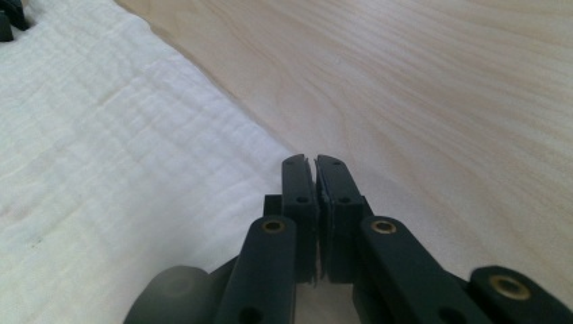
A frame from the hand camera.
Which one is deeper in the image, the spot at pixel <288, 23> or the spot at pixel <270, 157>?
the spot at pixel <288, 23>

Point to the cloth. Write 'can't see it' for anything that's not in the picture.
<100, 135>

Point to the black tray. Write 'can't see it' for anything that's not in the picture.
can't see it

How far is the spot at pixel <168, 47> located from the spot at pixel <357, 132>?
~4.9 inches

